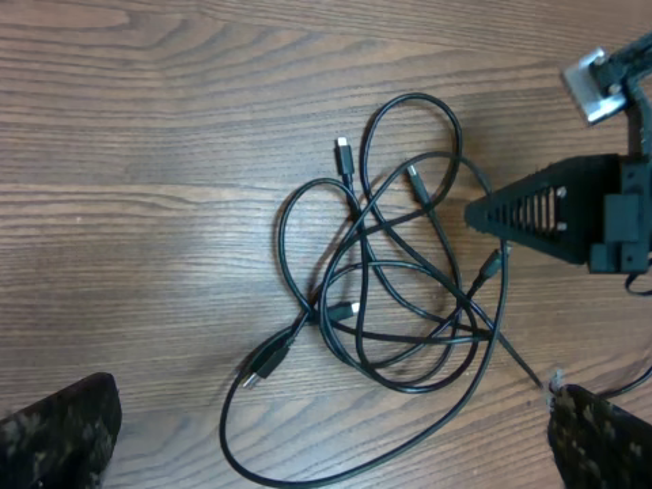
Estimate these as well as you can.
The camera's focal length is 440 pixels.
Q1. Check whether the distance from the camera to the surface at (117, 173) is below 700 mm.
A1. Yes

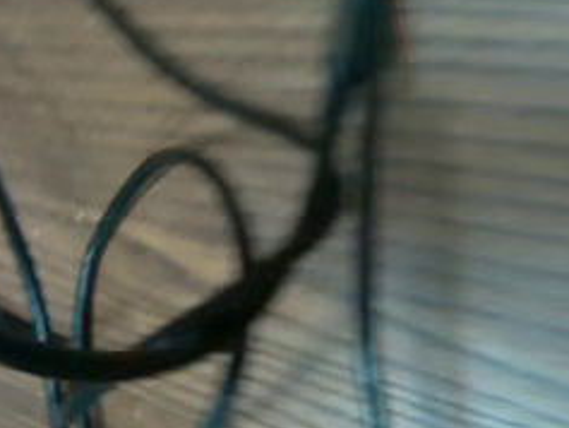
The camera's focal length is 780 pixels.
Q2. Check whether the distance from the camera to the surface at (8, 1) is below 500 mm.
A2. Yes

